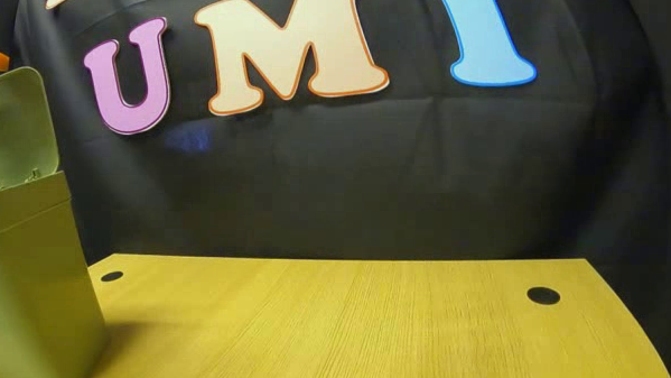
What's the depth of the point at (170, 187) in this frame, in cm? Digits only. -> 70.0
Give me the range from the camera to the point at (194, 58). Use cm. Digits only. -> 64.3
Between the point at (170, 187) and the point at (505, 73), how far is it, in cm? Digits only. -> 67.3
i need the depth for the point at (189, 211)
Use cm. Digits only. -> 70.1
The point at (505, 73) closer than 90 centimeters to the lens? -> yep
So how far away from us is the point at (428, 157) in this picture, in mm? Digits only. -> 587
